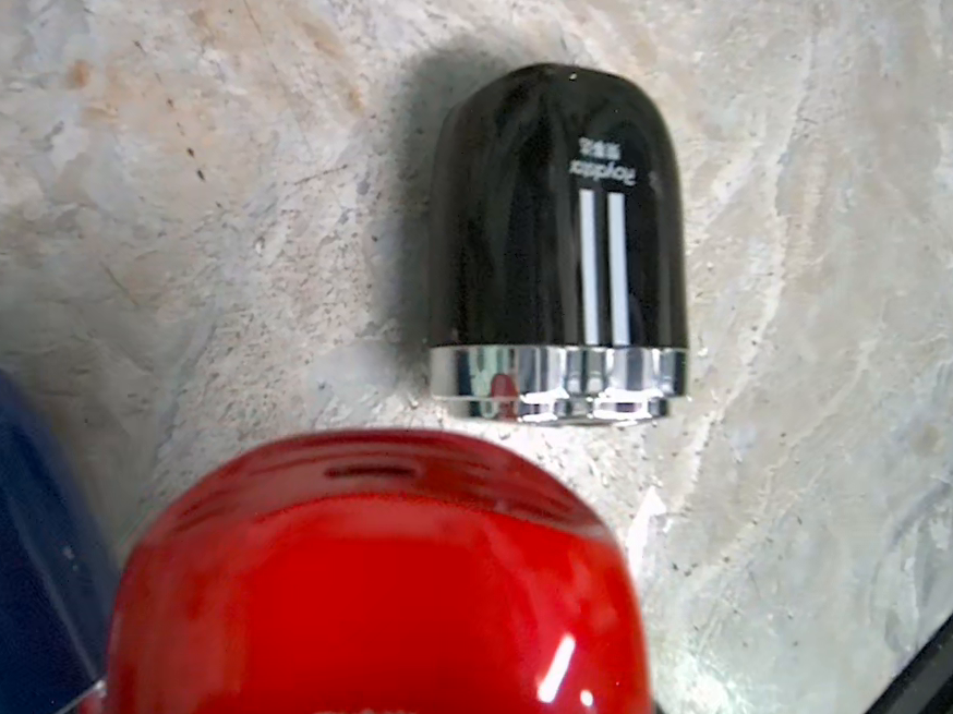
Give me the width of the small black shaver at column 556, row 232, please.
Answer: 50 mm
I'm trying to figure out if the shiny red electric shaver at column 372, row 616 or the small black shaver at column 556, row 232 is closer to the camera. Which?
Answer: The shiny red electric shaver
